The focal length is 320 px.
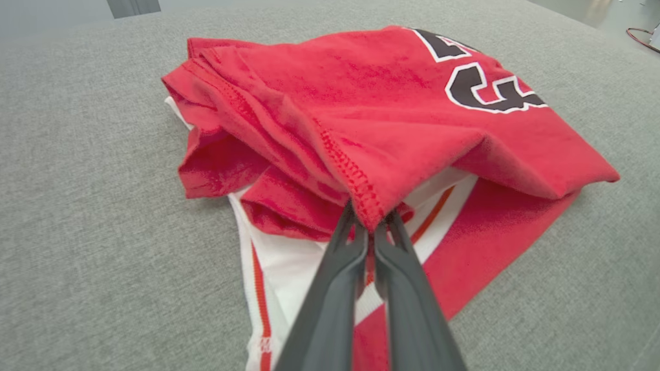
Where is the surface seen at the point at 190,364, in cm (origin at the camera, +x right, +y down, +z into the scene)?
(-4.9, 6.3, 11.3)

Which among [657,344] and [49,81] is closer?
[657,344]

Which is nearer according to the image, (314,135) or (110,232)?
(314,135)

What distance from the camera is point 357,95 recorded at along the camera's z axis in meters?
0.17

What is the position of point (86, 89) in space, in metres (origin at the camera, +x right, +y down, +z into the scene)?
(-0.155, -0.061, 0.209)

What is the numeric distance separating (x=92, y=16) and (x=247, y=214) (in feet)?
2.01

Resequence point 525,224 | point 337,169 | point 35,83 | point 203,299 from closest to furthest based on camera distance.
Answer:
point 337,169 < point 203,299 < point 525,224 < point 35,83

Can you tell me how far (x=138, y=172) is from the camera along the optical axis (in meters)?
0.16

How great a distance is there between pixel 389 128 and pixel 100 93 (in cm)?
19.0

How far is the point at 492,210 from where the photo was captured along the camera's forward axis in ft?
0.52

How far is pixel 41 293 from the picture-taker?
0.406ft

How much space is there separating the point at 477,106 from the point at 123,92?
21.7cm

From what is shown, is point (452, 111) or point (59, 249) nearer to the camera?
point (59, 249)

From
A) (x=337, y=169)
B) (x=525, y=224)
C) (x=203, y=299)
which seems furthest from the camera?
(x=525, y=224)

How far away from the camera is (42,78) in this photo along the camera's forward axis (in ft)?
0.72

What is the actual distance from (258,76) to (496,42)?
0.27 meters

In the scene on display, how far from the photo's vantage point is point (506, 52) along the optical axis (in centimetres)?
29.0

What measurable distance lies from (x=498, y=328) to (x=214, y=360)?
4.59 inches

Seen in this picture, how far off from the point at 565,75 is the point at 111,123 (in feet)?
1.19

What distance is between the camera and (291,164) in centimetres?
12.6

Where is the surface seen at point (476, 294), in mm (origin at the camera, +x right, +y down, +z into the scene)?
(67, 50, 138)

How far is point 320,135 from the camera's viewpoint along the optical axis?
11.9 centimetres

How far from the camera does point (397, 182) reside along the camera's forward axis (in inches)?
3.95
